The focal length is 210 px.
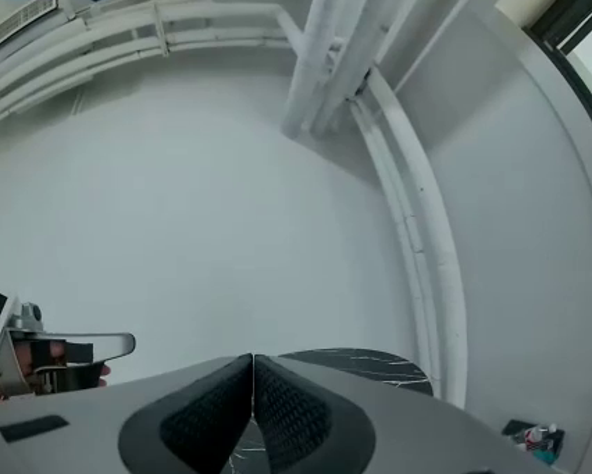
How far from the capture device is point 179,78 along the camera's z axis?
1.24 meters

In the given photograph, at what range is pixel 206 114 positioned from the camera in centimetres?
118.9

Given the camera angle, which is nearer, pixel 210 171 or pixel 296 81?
pixel 296 81

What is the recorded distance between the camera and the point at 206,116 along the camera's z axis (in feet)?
3.89

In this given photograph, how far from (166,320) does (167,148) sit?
0.99 metres

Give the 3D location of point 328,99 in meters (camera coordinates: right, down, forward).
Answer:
(0.198, -0.749, 1.065)

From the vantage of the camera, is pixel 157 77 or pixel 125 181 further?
pixel 157 77

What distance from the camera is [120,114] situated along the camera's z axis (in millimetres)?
1061

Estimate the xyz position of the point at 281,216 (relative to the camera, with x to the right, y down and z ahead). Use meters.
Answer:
(-0.076, -0.112, 1.117)

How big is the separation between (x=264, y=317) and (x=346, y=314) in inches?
16.99

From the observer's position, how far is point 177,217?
38.52 inches

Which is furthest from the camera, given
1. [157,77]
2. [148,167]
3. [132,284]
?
[157,77]

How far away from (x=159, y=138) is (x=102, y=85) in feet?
3.30

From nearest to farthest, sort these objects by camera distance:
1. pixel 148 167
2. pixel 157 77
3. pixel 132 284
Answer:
pixel 132 284, pixel 148 167, pixel 157 77

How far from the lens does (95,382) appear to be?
11.6 cm

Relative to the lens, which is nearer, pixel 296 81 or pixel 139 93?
pixel 296 81

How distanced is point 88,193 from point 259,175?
1053 mm

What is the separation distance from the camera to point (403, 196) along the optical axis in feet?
2.95

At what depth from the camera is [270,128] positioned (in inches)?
49.41

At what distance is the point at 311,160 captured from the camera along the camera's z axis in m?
1.26

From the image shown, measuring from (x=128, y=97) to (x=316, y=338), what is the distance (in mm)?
2055

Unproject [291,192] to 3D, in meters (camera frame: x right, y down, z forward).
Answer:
(-0.024, -0.248, 1.167)

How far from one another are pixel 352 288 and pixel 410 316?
42.8 centimetres
